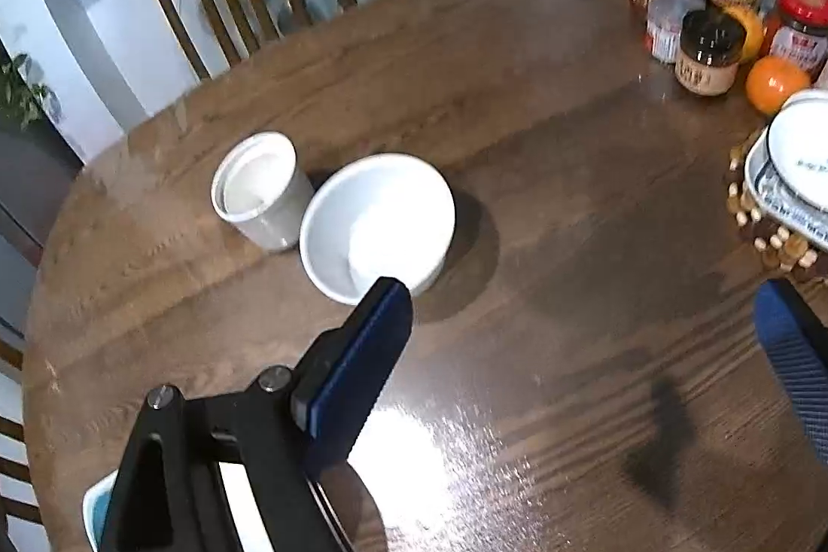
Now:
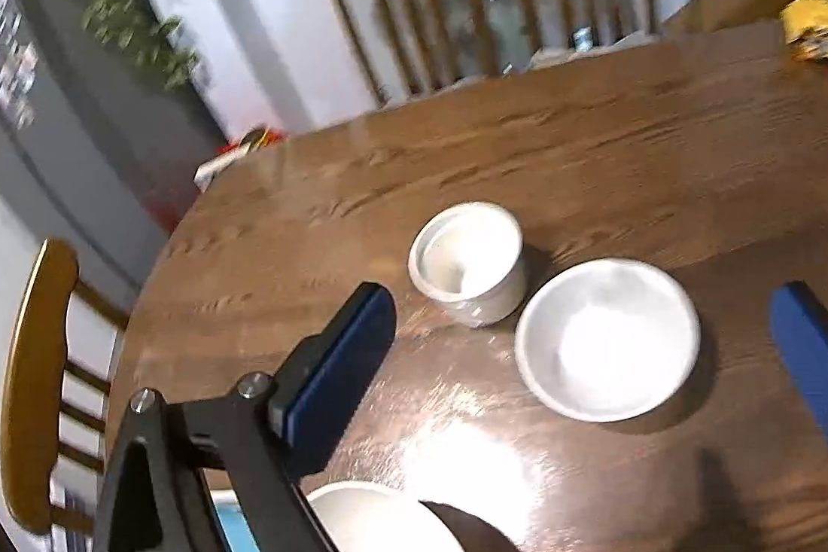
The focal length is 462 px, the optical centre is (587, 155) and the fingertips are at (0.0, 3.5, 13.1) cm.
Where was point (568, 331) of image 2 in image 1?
[352, 233]
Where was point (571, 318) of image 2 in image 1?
[347, 215]
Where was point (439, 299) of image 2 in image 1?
[236, 224]
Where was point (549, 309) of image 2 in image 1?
[326, 213]
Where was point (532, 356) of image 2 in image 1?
[313, 255]
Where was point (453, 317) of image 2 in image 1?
[257, 245]
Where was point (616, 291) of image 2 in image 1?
[381, 182]
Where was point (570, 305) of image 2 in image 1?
[343, 204]
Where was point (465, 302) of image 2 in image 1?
[254, 220]
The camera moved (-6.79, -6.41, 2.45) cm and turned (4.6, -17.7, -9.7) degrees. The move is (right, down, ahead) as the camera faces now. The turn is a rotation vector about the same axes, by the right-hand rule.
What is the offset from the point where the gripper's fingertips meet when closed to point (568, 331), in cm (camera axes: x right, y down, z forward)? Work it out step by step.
In image 1: (352, 233)
Lens distortion: large, but it has little effect on this depth
With the camera's turn undone = (352, 233) rotated by (-4.6, 17.7, 9.7) degrees = (498, 236)
Parallax in y = 236 - 331 = -95 px
Pixels from centre = 236 - 155 = 81 px
Depth = (focal length × move down - pixels from centre × move ahead) / parallax = (462 × (-6.41) - 81 × 2.45) / (-95) = (-2961.42 - 198.45) / (-95) = -3159.87 / (-95) = 33.3 cm
Right of the camera ≈ -1.5 cm
Down from the camera ≈ 13.4 cm
From the fingertips = (right, down, depth) - fingertips = (-1.5, 13.4, 33.3) - (0.0, 3.5, 13.1) = (-1.5, 9.9, 20.2) cm
Would closing now pinch that exact spot? no
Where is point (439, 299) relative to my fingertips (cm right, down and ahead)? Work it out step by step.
In image 1: (236, 224)
Lens distortion: too large to triangulate
Depth ≈ 29.6 cm
Right of the camera ≈ -10.2 cm
Down from the camera ≈ 9.9 cm
From the fingertips = (right, down, depth) - fingertips = (-10.2, 9.9, 29.6) - (0.0, 3.5, 13.1) = (-10.2, 6.4, 16.5) cm
Would closing now pinch that exact spot? no
